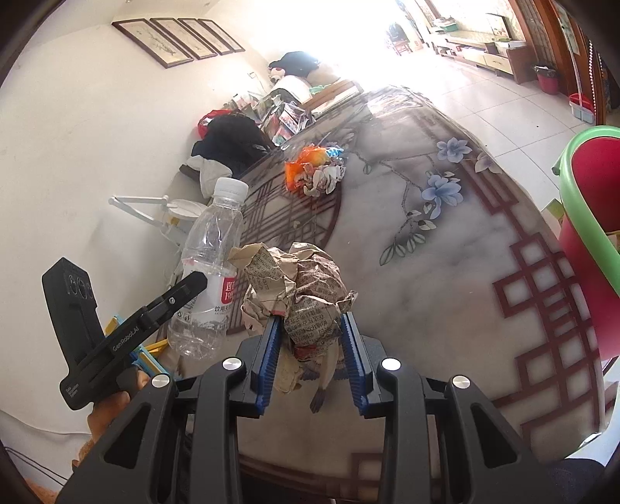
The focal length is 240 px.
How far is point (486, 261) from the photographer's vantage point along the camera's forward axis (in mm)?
181

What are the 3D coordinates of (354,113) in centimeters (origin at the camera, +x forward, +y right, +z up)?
(55.0, 11.9, 40.3)

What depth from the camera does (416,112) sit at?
1.241ft

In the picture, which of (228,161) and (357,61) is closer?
(228,161)

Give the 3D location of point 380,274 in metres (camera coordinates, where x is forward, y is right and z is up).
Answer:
(0.256, 0.077, -0.014)

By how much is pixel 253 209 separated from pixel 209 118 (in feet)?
3.010

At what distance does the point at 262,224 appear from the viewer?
1.629 feet

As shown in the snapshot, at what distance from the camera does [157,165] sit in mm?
799

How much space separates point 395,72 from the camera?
253.4 cm

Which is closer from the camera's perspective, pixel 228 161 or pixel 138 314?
pixel 138 314

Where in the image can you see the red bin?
(593, 217)

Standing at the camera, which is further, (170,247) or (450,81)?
(450,81)

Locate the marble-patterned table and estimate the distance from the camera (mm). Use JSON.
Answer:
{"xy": [426, 271], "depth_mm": 221}

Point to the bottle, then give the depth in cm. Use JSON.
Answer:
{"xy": [211, 271], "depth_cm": 20.2}

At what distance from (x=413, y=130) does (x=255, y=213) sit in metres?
0.392

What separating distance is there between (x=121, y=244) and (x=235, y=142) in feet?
2.048

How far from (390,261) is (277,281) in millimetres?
173

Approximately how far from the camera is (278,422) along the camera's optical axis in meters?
0.227

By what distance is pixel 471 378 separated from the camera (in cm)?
14.1

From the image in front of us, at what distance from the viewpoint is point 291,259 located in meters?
0.121
